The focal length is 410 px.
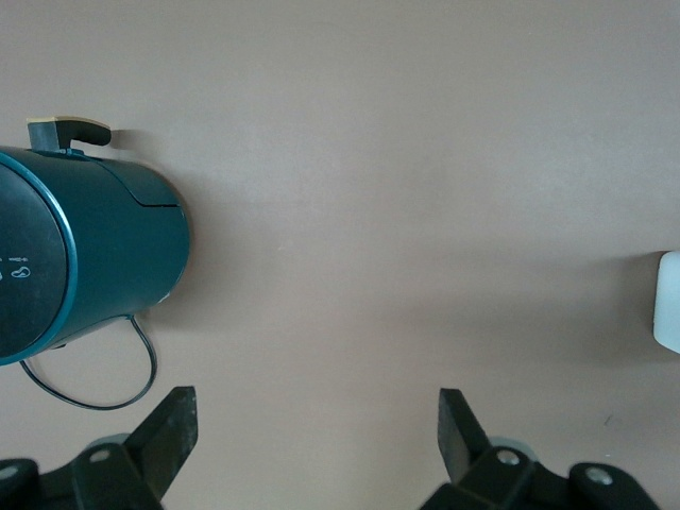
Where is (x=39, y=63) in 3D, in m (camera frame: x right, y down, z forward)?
(-0.446, -0.289, 0.601)

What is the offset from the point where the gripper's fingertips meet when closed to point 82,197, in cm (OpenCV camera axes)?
(-24.9, -12.4, 24.2)

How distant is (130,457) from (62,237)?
0.340 metres

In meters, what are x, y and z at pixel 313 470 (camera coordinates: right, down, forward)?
(-0.048, 0.342, 0.666)

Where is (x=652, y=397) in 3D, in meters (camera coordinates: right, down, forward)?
(0.474, 0.212, 0.625)

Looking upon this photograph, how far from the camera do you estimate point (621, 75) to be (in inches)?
22.42

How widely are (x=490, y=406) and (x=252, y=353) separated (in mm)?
381

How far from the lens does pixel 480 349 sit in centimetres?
62.8

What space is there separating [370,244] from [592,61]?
40.1 centimetres

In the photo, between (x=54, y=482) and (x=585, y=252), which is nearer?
(x=54, y=482)

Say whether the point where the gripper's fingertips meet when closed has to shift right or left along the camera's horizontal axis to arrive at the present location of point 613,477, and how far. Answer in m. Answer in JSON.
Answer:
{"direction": "right", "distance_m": 0.072}

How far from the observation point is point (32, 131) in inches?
19.20

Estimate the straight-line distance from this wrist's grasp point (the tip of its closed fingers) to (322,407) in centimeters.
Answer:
51.7

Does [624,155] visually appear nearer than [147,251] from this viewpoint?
No

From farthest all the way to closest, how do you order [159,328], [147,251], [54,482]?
[159,328] > [147,251] > [54,482]

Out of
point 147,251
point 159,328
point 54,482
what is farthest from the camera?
point 159,328

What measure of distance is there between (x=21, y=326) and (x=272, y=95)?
1.370ft

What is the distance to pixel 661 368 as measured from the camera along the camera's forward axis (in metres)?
0.619

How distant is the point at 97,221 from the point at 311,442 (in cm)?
45.9

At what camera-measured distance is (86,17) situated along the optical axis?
590 millimetres

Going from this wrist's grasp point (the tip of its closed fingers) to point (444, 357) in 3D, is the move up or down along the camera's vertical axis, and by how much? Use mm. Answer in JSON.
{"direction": "down", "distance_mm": 88}

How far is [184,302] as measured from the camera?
63.9cm

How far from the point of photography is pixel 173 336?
2.123 ft

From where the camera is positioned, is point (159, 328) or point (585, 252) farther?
point (159, 328)

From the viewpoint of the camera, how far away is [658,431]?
2.069 feet

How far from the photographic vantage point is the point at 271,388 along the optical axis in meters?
0.651

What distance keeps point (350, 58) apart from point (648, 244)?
51.1 centimetres
